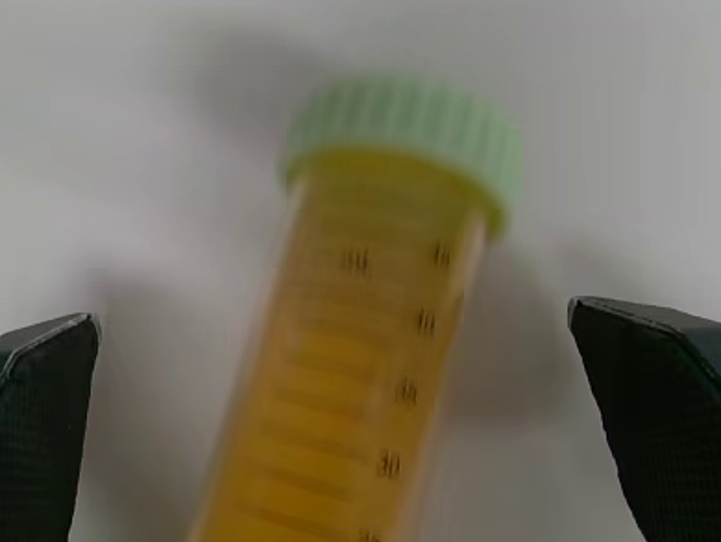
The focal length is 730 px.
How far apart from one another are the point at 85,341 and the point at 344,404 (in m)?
0.035

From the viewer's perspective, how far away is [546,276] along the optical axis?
117 mm

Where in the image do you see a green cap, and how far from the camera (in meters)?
[405, 134], 0.099 meters

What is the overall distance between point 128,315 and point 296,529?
4.6 centimetres

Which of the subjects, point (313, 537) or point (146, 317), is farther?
point (146, 317)

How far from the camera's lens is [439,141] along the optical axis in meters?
0.099

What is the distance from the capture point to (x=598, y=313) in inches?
3.86

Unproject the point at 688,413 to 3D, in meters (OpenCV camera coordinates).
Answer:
(0.033, 0.015, 0.078)

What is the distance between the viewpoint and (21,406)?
7.2 centimetres

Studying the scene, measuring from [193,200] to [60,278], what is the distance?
0.025 meters

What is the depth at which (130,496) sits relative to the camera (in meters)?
0.101

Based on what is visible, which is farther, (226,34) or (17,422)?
(226,34)

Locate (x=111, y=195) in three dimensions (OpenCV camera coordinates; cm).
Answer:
(-4.1, -1.3, 12.0)

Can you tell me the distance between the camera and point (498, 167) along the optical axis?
0.103 m

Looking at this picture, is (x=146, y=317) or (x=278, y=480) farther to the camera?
(x=146, y=317)

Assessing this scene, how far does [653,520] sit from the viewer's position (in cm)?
8.6

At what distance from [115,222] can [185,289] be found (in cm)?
1.7

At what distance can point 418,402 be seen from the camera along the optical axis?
0.306ft
